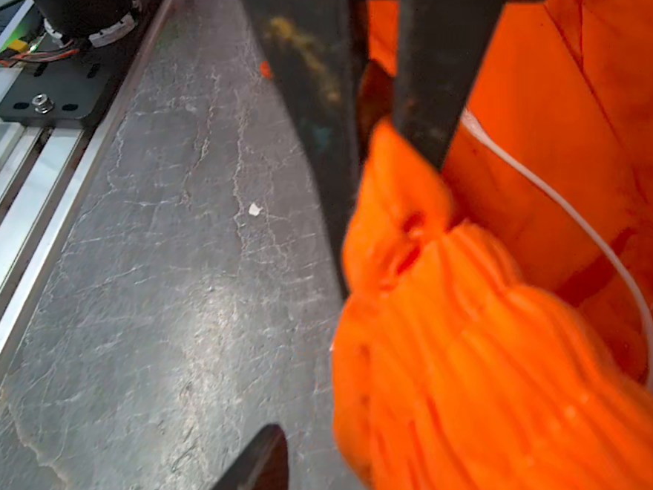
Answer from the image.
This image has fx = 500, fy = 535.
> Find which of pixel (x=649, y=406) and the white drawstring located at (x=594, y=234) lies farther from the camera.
The white drawstring located at (x=594, y=234)
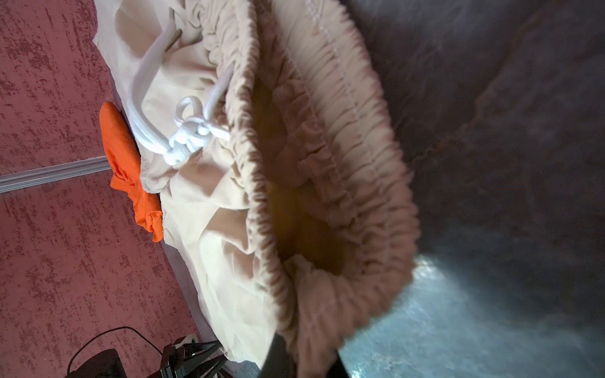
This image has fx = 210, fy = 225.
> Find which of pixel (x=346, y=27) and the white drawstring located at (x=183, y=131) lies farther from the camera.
The white drawstring located at (x=183, y=131)
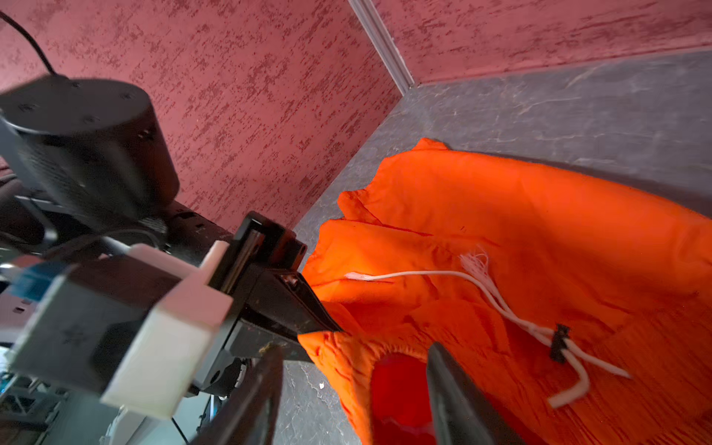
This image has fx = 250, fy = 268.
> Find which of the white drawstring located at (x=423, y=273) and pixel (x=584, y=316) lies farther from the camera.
The white drawstring located at (x=423, y=273)
